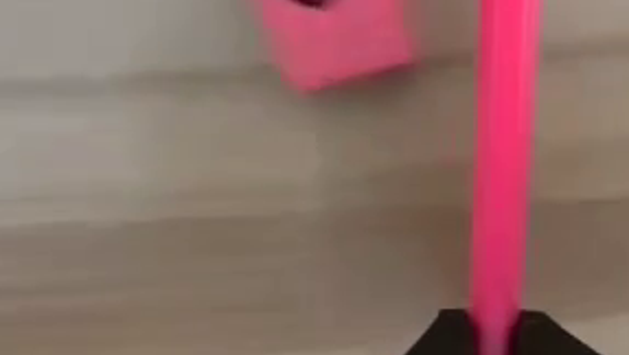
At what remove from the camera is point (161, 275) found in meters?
0.129

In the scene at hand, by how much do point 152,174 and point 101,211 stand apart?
12mm

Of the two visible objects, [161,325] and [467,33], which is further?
[161,325]

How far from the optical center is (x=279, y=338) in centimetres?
13.0

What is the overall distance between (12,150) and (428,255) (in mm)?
70

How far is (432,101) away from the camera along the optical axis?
11.2cm

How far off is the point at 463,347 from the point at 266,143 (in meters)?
0.048

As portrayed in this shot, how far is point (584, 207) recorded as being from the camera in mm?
113

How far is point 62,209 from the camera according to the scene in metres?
0.128

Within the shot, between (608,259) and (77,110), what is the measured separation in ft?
0.297

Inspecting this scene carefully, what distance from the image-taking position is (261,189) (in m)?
0.121

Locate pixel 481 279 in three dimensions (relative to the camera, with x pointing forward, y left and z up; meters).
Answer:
(0.098, -0.024, -0.014)

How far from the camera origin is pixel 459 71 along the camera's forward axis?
0.109 m

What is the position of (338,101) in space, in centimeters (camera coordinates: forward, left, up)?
(11.4, -0.4, 1.2)

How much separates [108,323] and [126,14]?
55 mm

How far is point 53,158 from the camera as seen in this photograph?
0.409 feet

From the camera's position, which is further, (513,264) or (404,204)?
(404,204)

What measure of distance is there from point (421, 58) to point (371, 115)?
0.012 metres

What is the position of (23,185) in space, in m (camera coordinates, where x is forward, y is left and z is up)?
(0.127, 0.047, -0.002)

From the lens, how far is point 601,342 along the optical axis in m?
0.122
